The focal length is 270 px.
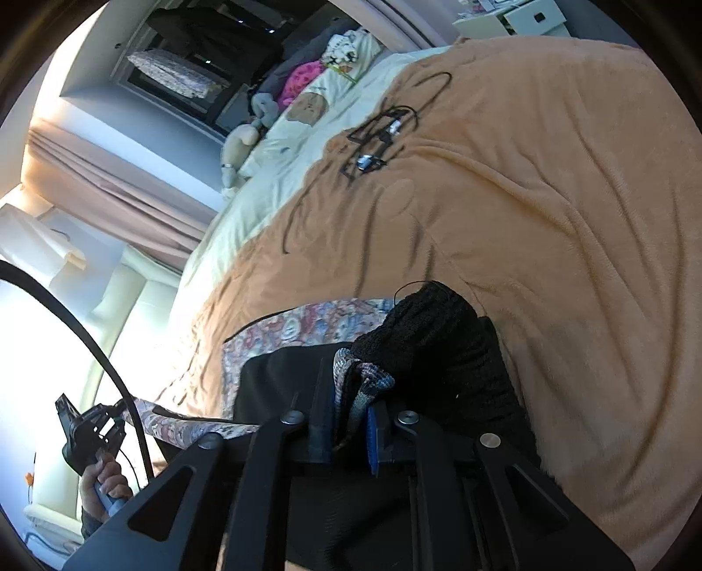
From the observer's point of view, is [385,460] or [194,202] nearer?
[385,460]

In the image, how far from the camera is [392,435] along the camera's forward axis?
77mm

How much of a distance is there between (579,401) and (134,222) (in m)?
1.655

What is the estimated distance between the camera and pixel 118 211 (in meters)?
1.039

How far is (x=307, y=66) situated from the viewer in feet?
2.567

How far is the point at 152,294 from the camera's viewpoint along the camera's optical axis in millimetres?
1270

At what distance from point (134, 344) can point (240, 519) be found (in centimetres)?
142.3

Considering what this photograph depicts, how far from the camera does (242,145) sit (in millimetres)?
917

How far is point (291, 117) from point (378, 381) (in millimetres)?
1036

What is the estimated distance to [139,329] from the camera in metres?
1.102

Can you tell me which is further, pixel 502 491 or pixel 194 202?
pixel 194 202

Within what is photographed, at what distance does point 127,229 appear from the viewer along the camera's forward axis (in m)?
1.155

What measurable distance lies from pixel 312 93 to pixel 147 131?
3.270 feet

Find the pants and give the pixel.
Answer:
[307,325]

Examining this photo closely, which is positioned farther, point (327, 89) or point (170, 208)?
point (170, 208)

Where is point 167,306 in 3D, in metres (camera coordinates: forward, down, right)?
(1.296, 0.049, -0.980)

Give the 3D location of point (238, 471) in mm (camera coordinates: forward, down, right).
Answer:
(65, 50, -32)

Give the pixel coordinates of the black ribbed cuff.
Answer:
(435, 334)

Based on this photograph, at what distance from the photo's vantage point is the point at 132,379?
931 mm
